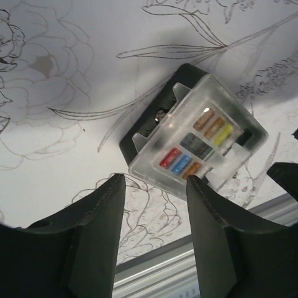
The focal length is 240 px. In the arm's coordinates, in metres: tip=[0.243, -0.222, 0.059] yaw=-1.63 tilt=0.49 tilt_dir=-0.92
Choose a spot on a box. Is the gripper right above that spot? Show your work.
Box: at (198, 133)
Spot straight below the gripper: (138, 162)
Gap right in the picture ≈ 0.044 m
Gap up in the picture ≈ 0.014 m
Picture right, in the arm's axes = (cos(yaw), sin(yaw)) = (cos(-1.63), sin(-1.63)) = (-0.059, -0.998)
Picture up, in the arm's axes = (-sin(yaw), cos(yaw)) = (0.998, -0.059)
Move = gap right · picture right + gap up · picture up = 0.044 · (-0.059, -0.998) + 0.014 · (0.998, -0.059) = (0.011, -0.045) m
Target = tip + move = (0.243, -0.222) + (0.011, -0.045) = (0.254, -0.267) m
Length of the move = √(0.011² + (-0.045)²) = 0.046 m
Lined up (within 0.02 m)? 0.046 ≥ 0.02, so no
